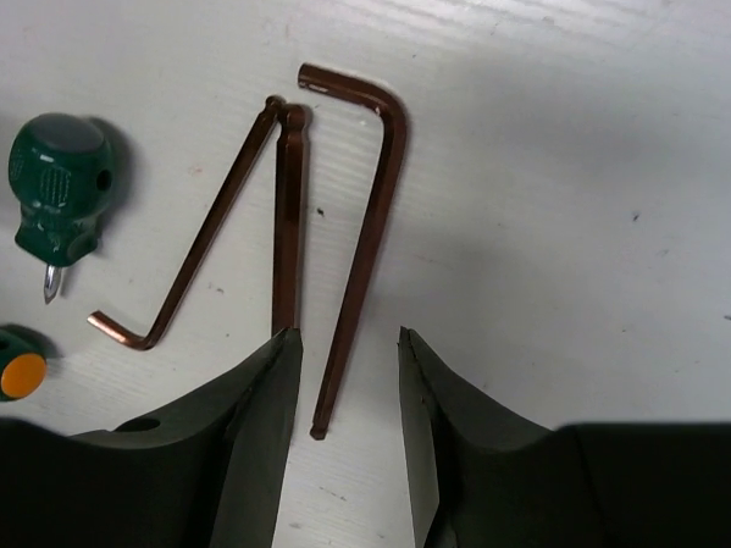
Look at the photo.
Which has the lower depth value, the spot at pixel [702, 75] or the spot at pixel [270, 221]?
spot at pixel [702, 75]

What's the depth of the spot at pixel [524, 26] in this frame, in inches? Digits only.
5.6

What's the depth to the spot at pixel [714, 81], in inches? Digits only.
5.4

How far does the spot at pixel [331, 16] lie from the point of view of this shot, in inches? Digits only.
6.0

delta depth the spot at pixel [703, 404] vs the spot at pixel [205, 429], in inches? Digits only.
4.3

Distance between the spot at pixel [270, 221] and the spot at pixel [702, 75] please
(Unit: inches) Digits only.
5.9

So how far is the spot at pixel [703, 404] from the spot at pixel [524, 26], in inches? Digits only.
6.1

Measure how far the spot at pixel [714, 81] and the spot at pixel [331, 16] are from each other. (Unit: inches) Digits only.
4.6

